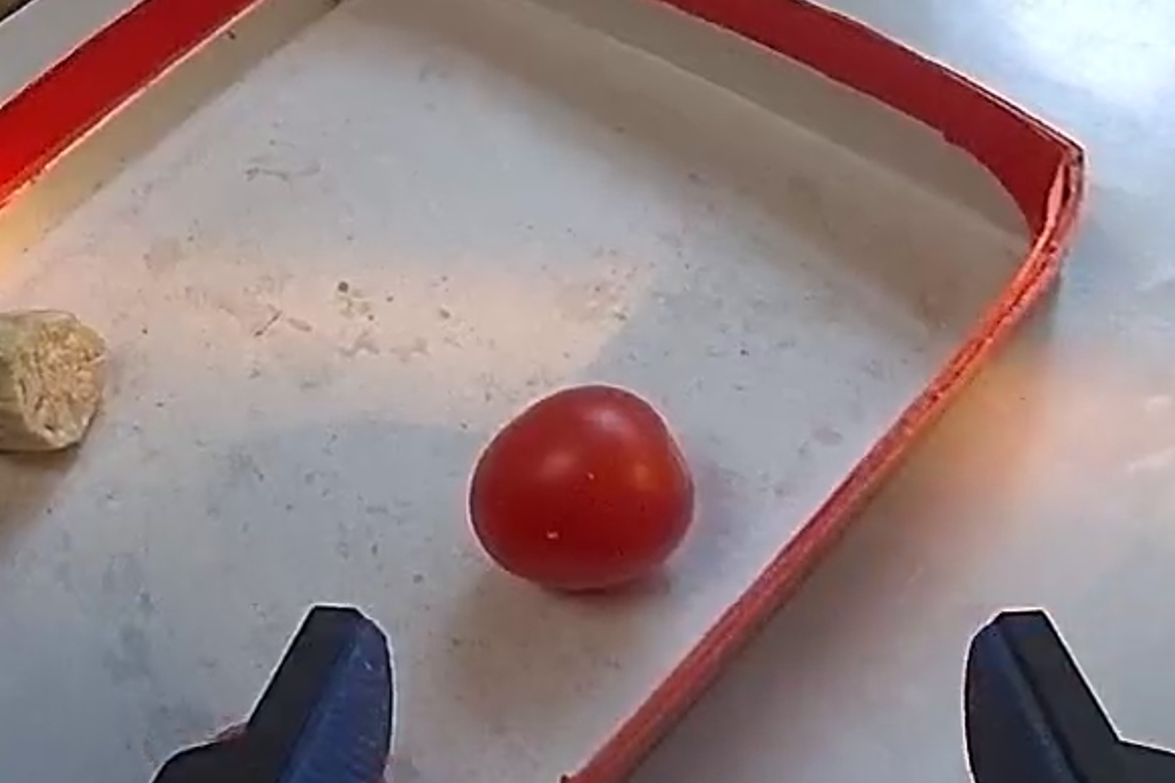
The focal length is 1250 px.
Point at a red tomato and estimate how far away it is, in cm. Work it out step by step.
Pixel: (576, 495)
Endpoints: (484, 549), (675, 440)
Apparent size = sqrt((675 - 484)^2 + (549 - 440)^2) = 220 px
Actual size: about 3.4 cm
Distance from the camera = focal length * actual size / apparent size = 1250 * 3.4 / 220 = 19.3 cm
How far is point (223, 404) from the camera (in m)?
0.232
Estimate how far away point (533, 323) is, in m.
0.235
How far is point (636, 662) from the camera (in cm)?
19.1
